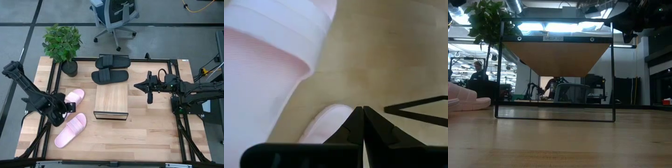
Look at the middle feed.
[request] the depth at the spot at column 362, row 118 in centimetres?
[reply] It's roughly 8.0 cm from the lens.
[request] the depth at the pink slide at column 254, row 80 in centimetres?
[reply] It's roughly 17.8 cm from the lens.
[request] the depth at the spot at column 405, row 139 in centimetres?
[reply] It's roughly 5.9 cm from the lens.
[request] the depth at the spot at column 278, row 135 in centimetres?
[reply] It's roughly 19.3 cm from the lens.
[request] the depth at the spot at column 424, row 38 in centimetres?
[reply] It's roughly 34.7 cm from the lens.
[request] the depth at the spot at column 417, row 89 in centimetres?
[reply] It's roughly 33.3 cm from the lens.
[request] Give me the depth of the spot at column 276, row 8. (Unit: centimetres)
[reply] Roughly 14.2 cm.
